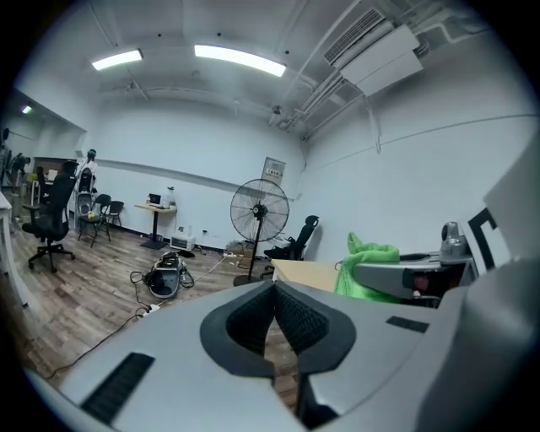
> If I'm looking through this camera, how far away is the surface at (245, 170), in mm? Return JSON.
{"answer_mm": 2502}
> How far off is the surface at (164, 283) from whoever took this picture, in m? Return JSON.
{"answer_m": 1.088}
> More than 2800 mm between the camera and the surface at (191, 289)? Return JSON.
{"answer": false}
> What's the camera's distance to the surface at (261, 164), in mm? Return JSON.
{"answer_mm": 2580}
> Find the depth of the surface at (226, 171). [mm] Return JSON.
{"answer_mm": 2391}
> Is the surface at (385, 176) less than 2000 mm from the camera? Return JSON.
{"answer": true}
